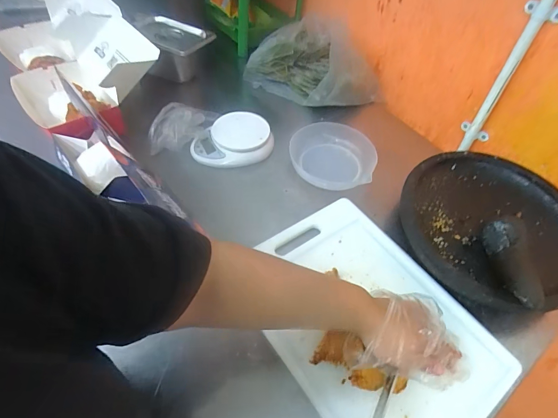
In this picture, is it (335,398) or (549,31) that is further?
(549,31)

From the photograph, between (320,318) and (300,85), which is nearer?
(320,318)

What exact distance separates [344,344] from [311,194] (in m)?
0.27

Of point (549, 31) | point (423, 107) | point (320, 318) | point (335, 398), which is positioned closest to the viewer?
point (320, 318)

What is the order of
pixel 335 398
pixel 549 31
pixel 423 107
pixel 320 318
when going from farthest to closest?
pixel 423 107, pixel 549 31, pixel 335 398, pixel 320 318

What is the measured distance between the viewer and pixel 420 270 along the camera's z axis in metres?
0.51

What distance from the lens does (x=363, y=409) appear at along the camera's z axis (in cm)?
39.2

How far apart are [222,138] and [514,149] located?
22.13 inches

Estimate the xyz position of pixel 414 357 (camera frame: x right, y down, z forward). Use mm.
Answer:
(147, 160, 365)

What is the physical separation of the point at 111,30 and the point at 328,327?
0.69 m

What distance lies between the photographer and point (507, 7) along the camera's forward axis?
563 millimetres

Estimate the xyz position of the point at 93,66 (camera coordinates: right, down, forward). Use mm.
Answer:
(-356, -276, 691)

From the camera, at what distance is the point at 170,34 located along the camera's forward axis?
2.539 ft

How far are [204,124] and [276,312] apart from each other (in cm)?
47.2

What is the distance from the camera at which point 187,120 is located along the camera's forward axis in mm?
640

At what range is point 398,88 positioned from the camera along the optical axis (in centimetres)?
80.5

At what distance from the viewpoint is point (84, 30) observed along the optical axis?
72.6 cm

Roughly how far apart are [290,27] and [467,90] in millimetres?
441

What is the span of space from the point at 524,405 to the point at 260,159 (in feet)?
3.27

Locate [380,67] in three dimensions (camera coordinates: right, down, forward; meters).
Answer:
(0.245, -0.338, 0.813)

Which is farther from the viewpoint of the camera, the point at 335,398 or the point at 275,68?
the point at 275,68

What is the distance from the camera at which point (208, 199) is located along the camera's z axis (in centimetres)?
61.5

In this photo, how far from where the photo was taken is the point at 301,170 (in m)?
0.62
